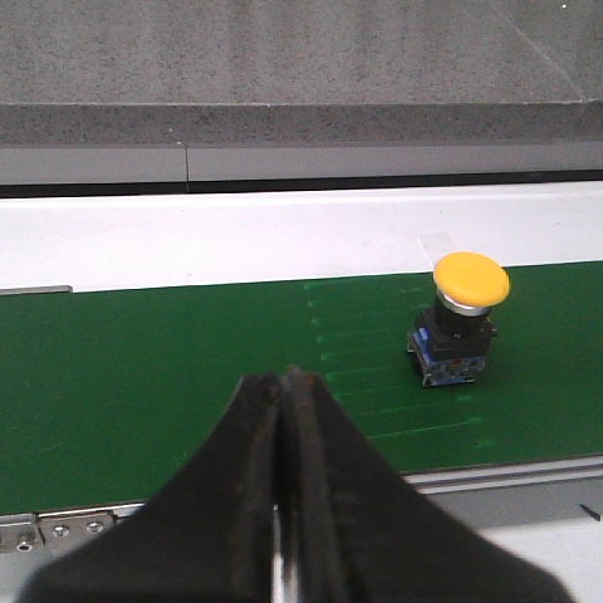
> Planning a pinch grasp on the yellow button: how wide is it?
The yellow button: about 3.6 centimetres.
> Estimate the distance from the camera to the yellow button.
About 31.6 centimetres.
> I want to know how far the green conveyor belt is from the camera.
Somewhere near 33.3 centimetres.
